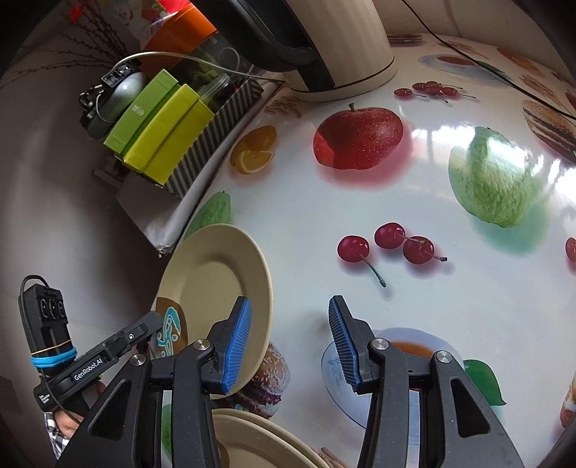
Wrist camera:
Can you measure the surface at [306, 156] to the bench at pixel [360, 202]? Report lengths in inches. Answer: 2.9 in
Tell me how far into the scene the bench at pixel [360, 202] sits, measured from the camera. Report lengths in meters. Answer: 0.146 m
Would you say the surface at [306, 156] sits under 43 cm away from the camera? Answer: yep
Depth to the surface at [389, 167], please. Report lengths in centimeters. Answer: 14.2 cm
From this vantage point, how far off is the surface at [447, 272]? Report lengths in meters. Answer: 0.102 m
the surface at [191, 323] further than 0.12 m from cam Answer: yep
